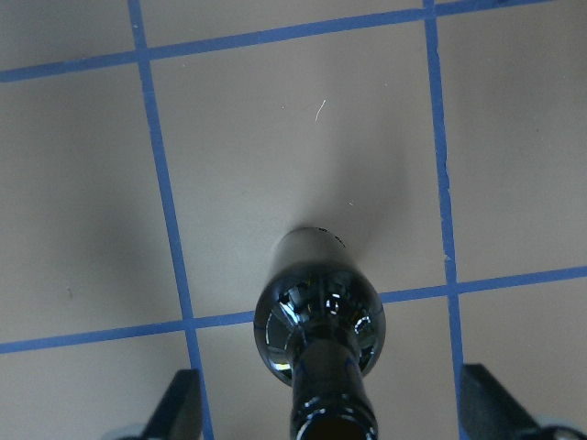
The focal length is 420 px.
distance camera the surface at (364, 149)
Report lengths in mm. 366 mm.
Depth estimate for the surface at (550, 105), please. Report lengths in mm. 360 mm.
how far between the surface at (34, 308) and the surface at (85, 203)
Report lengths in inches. 4.4 in.
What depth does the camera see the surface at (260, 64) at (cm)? 35.6 cm.
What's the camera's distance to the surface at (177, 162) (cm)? 36.8 cm.
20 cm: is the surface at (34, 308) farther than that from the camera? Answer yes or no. Yes.
